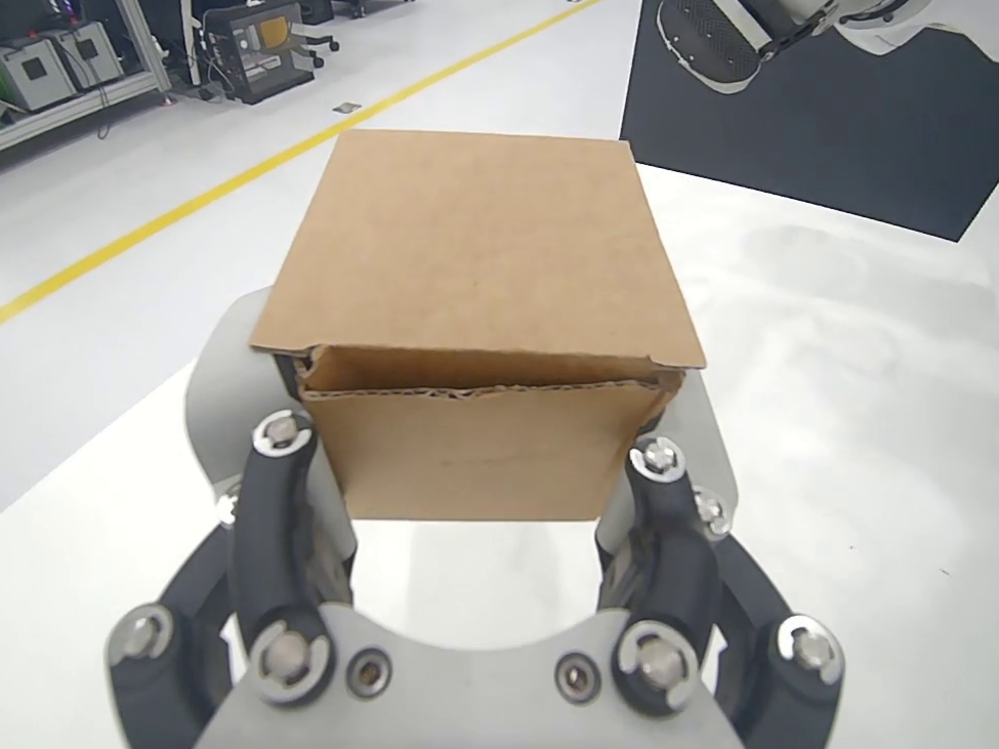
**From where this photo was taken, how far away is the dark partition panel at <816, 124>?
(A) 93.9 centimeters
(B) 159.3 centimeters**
A

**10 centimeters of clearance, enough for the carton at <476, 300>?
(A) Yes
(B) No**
A

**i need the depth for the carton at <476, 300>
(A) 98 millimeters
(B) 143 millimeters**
A

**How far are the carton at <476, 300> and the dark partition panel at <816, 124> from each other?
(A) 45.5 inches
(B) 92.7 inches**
A

